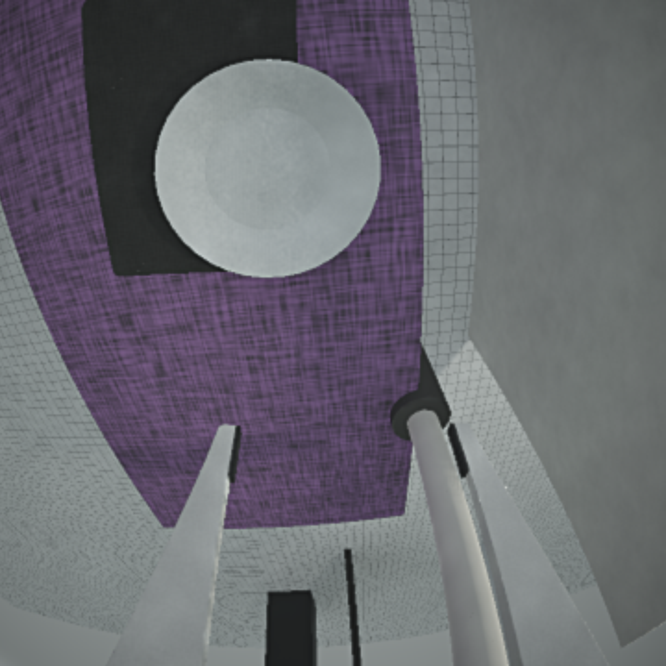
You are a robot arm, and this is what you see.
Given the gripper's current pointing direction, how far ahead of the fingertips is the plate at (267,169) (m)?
approximately 0.317 meters

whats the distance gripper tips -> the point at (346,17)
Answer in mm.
approximately 380 millimeters

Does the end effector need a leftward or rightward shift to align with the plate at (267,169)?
left

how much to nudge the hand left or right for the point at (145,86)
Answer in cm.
left 17.8 centimeters

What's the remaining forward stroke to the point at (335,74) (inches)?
approximately 13.0 inches

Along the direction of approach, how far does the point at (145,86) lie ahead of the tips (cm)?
approximately 32.5 centimeters

